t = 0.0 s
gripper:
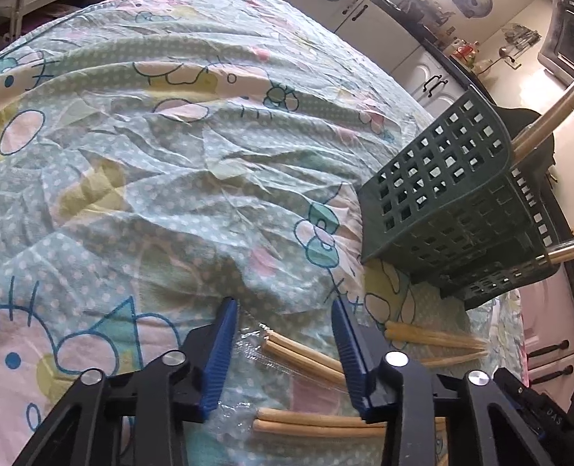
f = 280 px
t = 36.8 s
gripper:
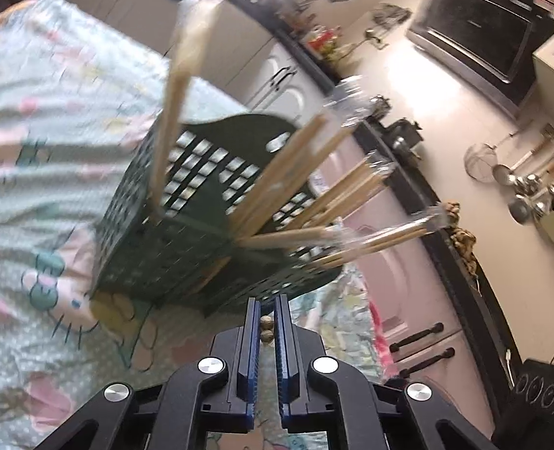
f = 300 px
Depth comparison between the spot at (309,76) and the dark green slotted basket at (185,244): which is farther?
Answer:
the spot at (309,76)
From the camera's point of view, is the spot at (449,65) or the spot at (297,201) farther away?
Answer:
the spot at (449,65)
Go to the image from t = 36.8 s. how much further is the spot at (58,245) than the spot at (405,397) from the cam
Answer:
approx. 123 mm
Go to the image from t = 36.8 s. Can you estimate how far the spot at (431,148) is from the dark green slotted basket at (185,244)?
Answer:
approx. 1352 mm
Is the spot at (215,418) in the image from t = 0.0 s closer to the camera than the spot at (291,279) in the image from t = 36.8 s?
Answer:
yes
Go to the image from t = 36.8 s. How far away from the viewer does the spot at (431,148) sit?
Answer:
approx. 1224 mm
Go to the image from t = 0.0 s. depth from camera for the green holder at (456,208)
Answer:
approx. 137 mm
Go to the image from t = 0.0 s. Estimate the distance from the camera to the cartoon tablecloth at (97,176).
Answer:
approx. 107 mm
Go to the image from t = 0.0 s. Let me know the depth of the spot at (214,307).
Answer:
approx. 112 mm
